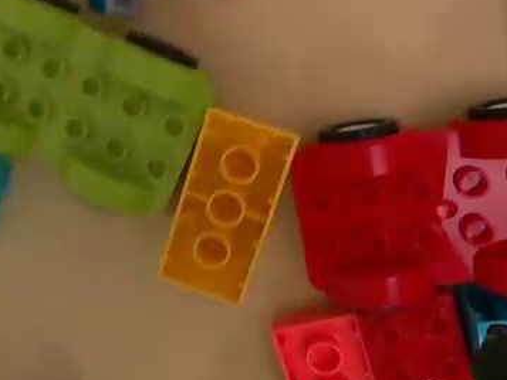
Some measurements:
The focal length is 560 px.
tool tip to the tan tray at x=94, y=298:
5.9 in.
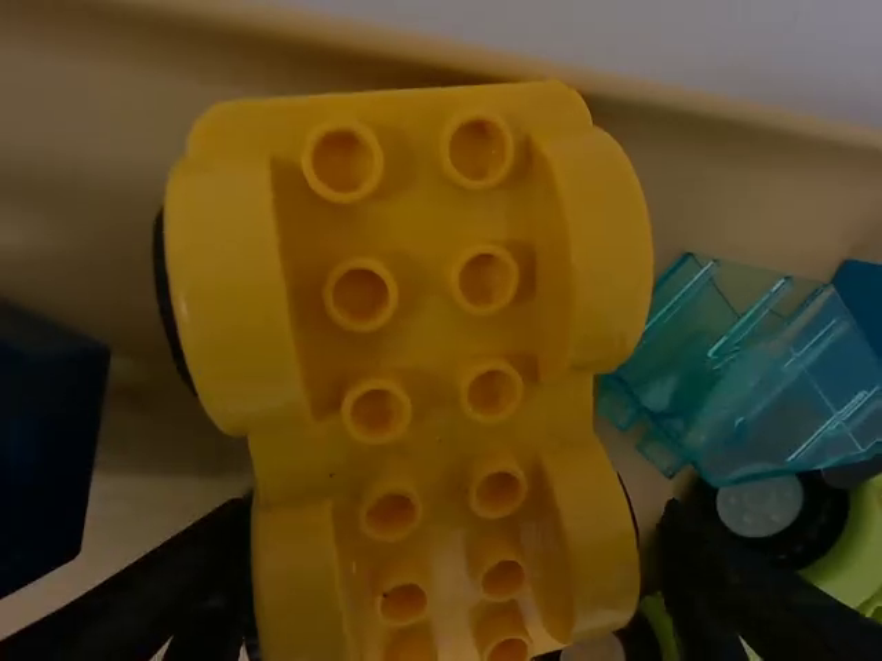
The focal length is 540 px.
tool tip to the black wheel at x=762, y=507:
2.3 in.
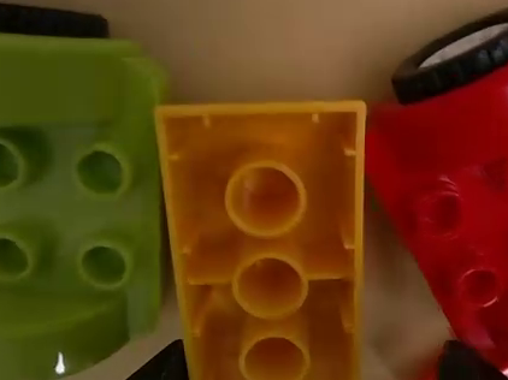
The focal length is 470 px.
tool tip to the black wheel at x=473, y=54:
2.6 in.
